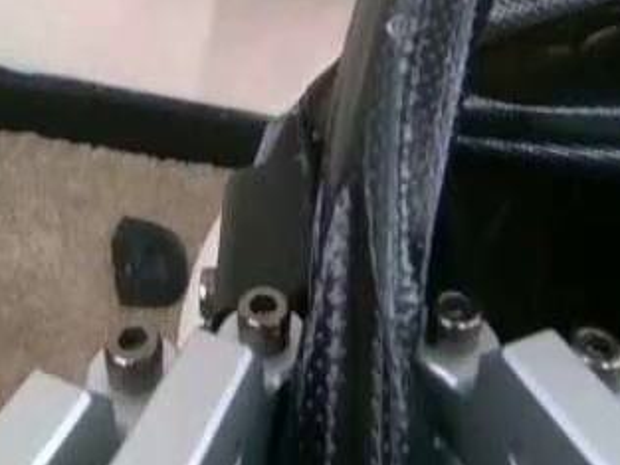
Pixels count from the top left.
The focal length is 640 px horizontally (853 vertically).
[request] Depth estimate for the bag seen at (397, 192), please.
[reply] That's 9.2 centimetres.
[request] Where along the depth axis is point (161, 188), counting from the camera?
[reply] I'd say 53.8 centimetres.
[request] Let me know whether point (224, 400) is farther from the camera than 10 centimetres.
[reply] no
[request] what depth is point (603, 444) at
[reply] About 7.2 centimetres.
